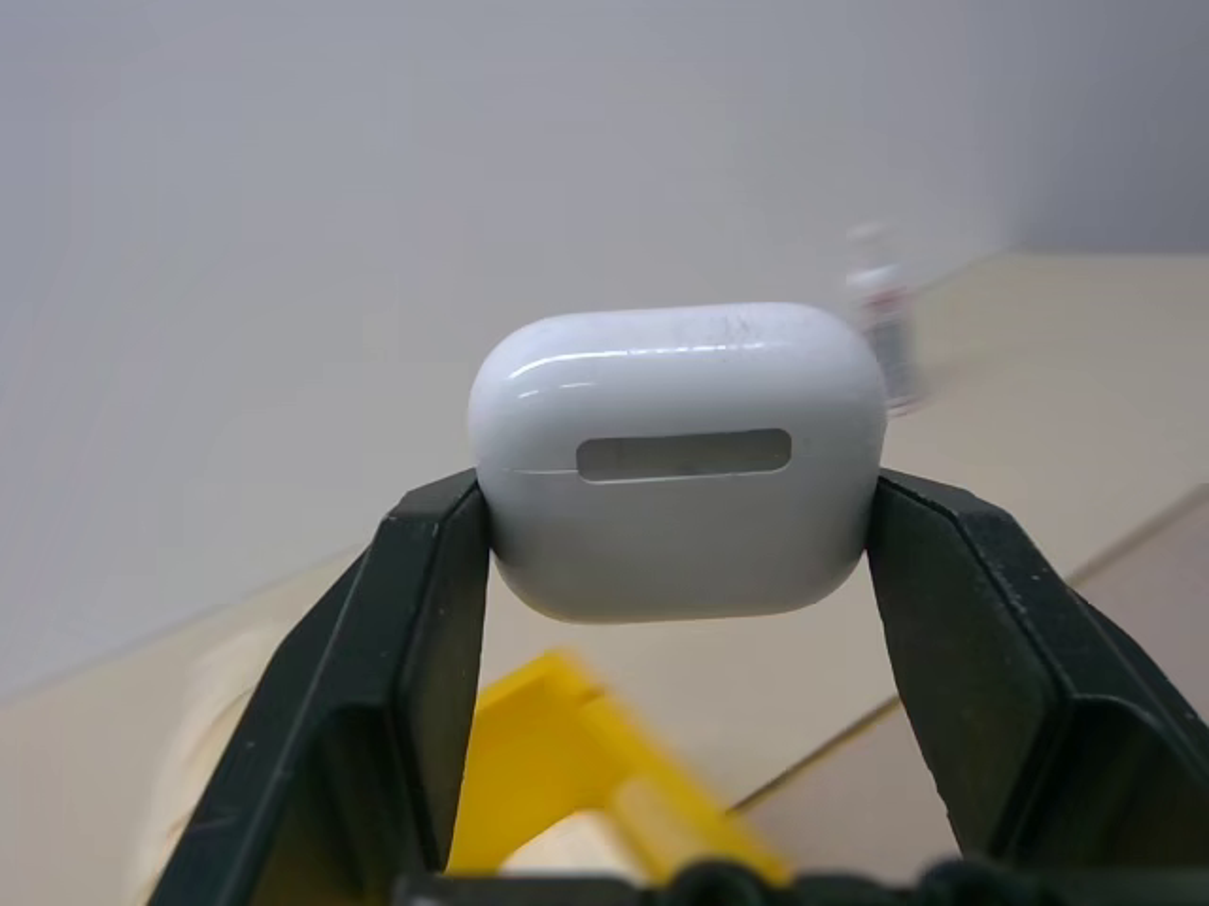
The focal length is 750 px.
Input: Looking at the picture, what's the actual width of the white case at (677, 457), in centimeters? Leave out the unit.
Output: 4.8
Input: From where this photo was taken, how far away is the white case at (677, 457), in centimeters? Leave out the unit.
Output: 8.8
